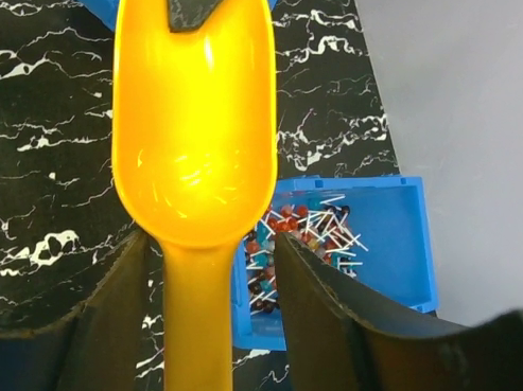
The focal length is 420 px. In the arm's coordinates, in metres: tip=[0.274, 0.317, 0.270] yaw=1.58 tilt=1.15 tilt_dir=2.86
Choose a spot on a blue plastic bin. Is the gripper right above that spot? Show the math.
Blue plastic bin: pixel (387, 215)
Where the gripper would land: (211, 239)
Error right in the picture ≈ 0.369 m
Error up in the picture ≈ 0.050 m
Picture right, in the arm's axes = (cos(yaw), sin(yaw)) = (cos(1.58), sin(1.58)) = (-0.009, 1.000)
Picture up, in the arm's axes = (-sin(yaw), cos(yaw)) = (-1.000, -0.009)
Move = error right * picture right + error up * picture up = 0.369 * (-0.009, 1.000) + 0.050 * (-1.000, -0.009) = (-0.053, 0.369) m
New position = tip + move = (0.274, 0.317) + (-0.053, 0.369) = (0.221, 0.686) m
Distance to move = sqrt((-0.053)^2 + 0.369^2) = 0.373 m
Lined up (within 0.02 m)? 0.373 >= 0.02, so no
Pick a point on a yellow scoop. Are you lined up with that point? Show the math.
Yellow scoop: pixel (194, 93)
Where the gripper would land: (211, 239)
Error right in the picture ≈ -0.004 m
Error up in the picture ≈ 0.056 m
Picture right, in the arm's axes = (cos(yaw), sin(yaw)) = (cos(1.58), sin(1.58)) = (-0.009, 1.000)
Picture up, in the arm's axes = (-sin(yaw), cos(yaw)) = (-1.000, -0.009)
Move = error right * picture right + error up * picture up = -0.004 * (-0.009, 1.000) + 0.056 * (-1.000, -0.009) = (-0.056, -0.005) m
New position = tip + move = (0.274, 0.317) + (-0.056, -0.005) = (0.218, 0.312) m
Distance to move = sqrt((-0.056)^2 + (-0.005)^2) = 0.056 m
Lined up (within 0.02 m)? 0.056 >= 0.02, so no
